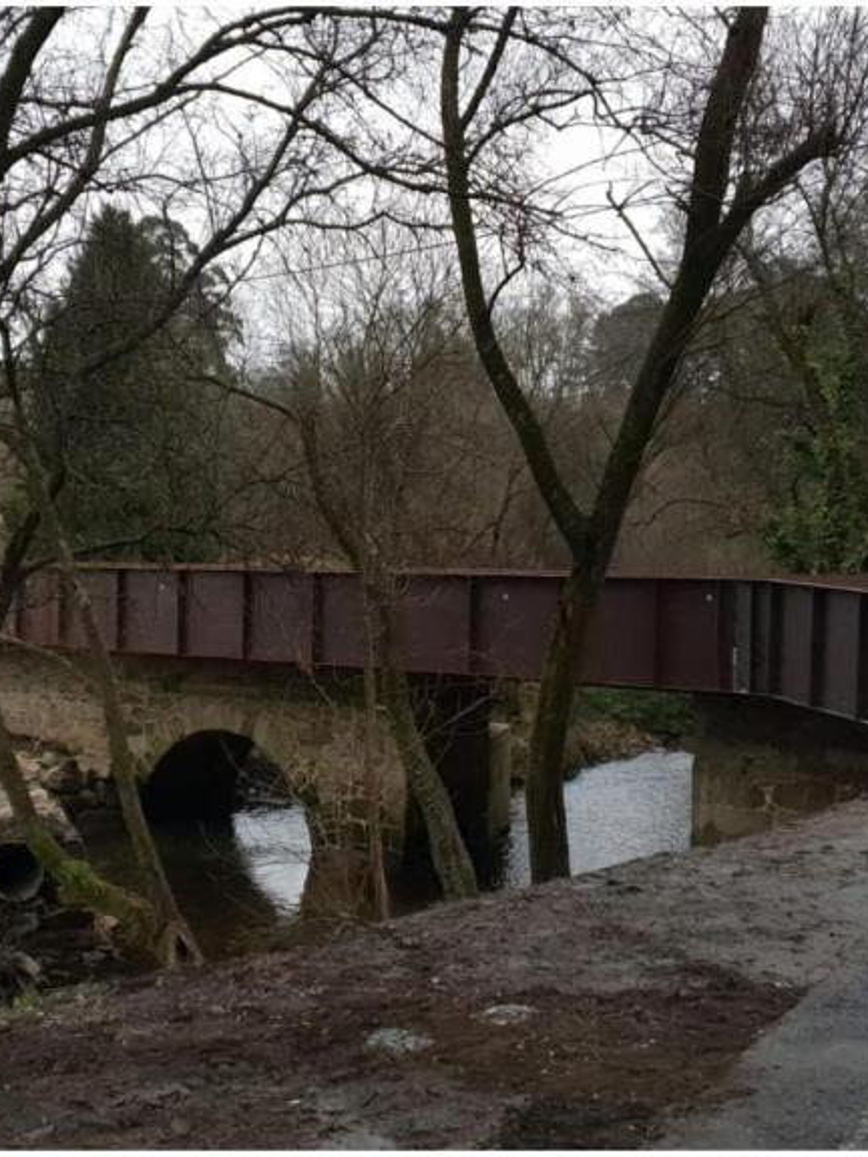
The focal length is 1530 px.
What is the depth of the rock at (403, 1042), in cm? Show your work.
Edge pixels: (365, 1039), (433, 1046)
True span: about 24.6 cm
Apparent span = sqrt((433 - 365)^2 + (1046 - 1039)^2) = 68 px
Depth = focal length * true span / apparent span = 1530 * 24.6 / 68 = 553.5 cm
